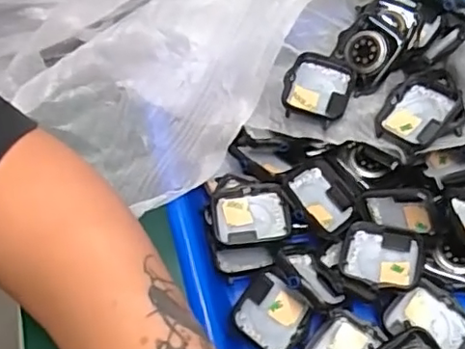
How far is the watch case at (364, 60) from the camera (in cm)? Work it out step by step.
Edges: (394, 31), (354, 95)
Real size ≈ 4.6 cm
Size in pixels = √((394 - 354)² + (95 - 31)²) = 75 px
Focal length ≈ 590 px
Depth = focal length · real size / size in pixels = 590 · 4.6 / 75 = 36.2 cm
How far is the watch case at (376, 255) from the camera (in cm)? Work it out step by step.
Edges: (339, 259), (423, 258)
Real size ≈ 4.6 cm
Size in pixels = √((423 - 339)² + (259 - 258)²) = 84 px
Depth = focal length · real size / size in pixels = 590 · 4.6 / 84 = 32.3 cm
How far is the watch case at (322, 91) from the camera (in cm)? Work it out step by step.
Edges: (310, 52), (288, 117)
Real size ≈ 4.0 cm
Size in pixels = √((310 - 288)² + (117 - 52)²) = 69 px
Depth = focal length · real size / size in pixels = 590 · 4.0 / 69 = 34.2 cm
